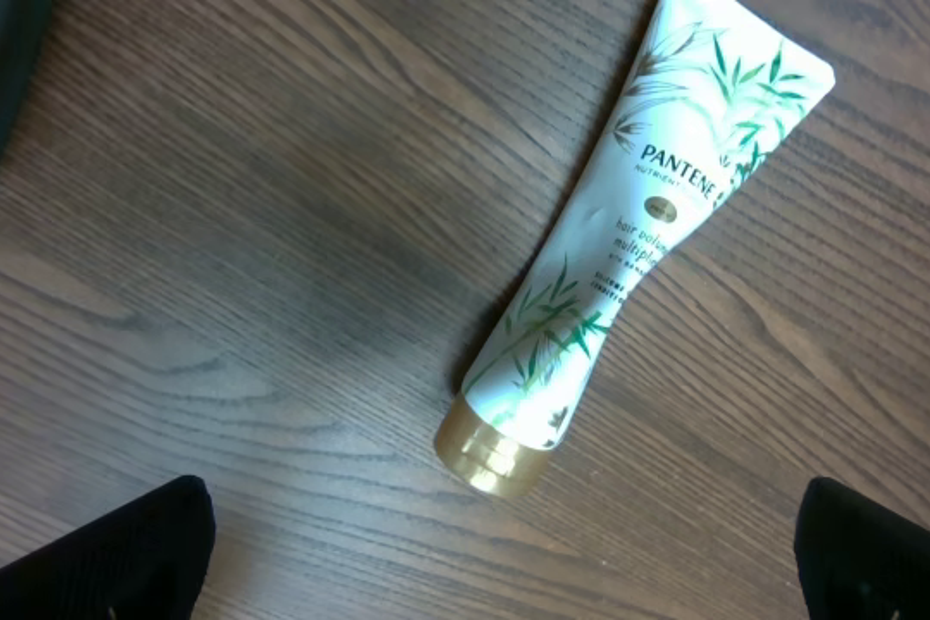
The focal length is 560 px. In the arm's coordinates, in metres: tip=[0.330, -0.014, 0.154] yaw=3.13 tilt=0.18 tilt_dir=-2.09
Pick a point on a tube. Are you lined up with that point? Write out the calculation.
Tube: pixel (724, 86)
Where the gripper would land: (461, 278)
Error right in the image ≈ 0.096 m
Error up in the image ≈ 0.079 m
Image right, in the arm's axes = (cos(yaw), sin(yaw)) = (cos(3.13), sin(3.13)) = (-1.000, 0.012)
Image up, in the arm's axes = (-sin(yaw), cos(yaw)) = (-0.012, -1.000)
Move = error right × image right + error up × image up = 0.096 × (-1.000, 0.012) + 0.079 × (-0.012, -1.000) = (-0.097, -0.078) m
Target = tip + move = (0.330, -0.014) + (-0.097, -0.078) = (0.233, -0.092) m
Distance to move = √((-0.097)² + (-0.078)²) = 0.124 m
Lined up (within 0.02 m)? 0.124 ≥ 0.02, so no
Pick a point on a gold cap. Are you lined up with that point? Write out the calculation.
Gold cap: pixel (502, 465)
Where the gripper would land: (461, 278)
Error right in the image ≈ 0.014 m
Error up in the image ≈ -0.064 m
Image right, in the arm's axes = (cos(yaw), sin(yaw)) = (cos(3.13), sin(3.13)) = (-1.000, 0.012)
Image up, in the arm's axes = (-sin(yaw), cos(yaw)) = (-0.012, -1.000)
Move = error right × image right + error up × image up = 0.014 × (-1.000, 0.012) + (-0.064) × (-0.012, -1.000) = (-0.013, 0.064) m
Target = tip + move = (0.330, -0.014) + (-0.013, 0.064) = (0.317, 0.050) m
Distance to move = √((-0.013)² + 0.064²) = 0.065 m
Lined up (within 0.02 m)? 0.065 ≥ 0.02, so no
